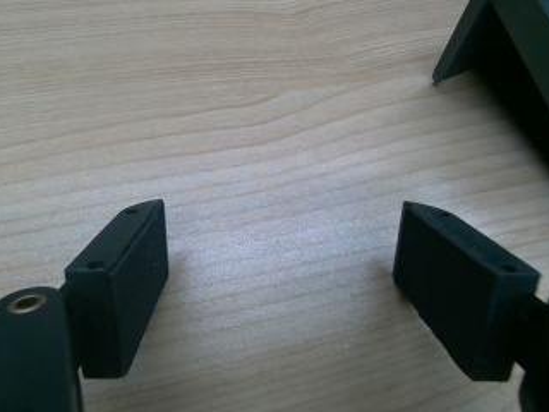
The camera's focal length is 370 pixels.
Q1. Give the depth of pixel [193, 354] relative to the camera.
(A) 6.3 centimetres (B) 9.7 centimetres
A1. (B)

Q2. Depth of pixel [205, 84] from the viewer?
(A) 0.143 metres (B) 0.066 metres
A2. (A)

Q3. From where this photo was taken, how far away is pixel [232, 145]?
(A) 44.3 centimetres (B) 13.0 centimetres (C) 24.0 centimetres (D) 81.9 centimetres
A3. (B)

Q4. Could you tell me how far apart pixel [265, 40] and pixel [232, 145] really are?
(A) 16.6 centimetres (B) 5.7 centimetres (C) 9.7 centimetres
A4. (B)

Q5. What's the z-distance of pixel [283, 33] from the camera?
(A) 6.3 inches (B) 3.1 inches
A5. (A)

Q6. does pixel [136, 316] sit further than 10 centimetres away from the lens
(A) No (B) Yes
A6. (A)

